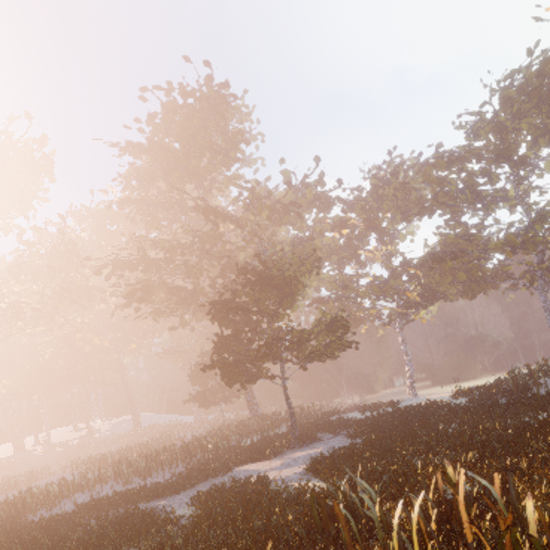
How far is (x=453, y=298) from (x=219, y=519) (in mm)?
35192

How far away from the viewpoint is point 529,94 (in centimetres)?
3058

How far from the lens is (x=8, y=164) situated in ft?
165

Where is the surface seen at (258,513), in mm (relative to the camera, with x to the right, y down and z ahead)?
(-369, 5273, 9868)

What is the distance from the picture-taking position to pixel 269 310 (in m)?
21.0

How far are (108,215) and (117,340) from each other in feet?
50.9

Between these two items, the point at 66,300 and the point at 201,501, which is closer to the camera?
the point at 201,501

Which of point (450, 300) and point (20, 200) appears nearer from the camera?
point (450, 300)

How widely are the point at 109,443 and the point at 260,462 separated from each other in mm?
46696

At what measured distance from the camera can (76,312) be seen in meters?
53.3

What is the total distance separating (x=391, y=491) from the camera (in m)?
9.08

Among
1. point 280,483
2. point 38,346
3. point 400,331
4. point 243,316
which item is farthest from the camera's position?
point 38,346

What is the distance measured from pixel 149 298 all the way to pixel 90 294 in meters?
15.7

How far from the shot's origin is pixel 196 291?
32.7 meters

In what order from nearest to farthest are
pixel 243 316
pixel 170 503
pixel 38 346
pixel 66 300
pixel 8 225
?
1. pixel 170 503
2. pixel 243 316
3. pixel 66 300
4. pixel 8 225
5. pixel 38 346

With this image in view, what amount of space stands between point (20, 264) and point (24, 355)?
26.3 meters

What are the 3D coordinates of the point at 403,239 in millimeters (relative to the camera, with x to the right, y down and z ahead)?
(10867, -2730, 42868)

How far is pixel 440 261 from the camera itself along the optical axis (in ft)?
100

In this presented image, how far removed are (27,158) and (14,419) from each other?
39.6 meters

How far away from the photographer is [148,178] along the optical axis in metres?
37.1

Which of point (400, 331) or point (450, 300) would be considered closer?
point (450, 300)

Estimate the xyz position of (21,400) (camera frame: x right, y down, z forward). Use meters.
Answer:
(-37.46, 18.55, 65.91)

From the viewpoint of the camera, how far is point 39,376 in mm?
63472
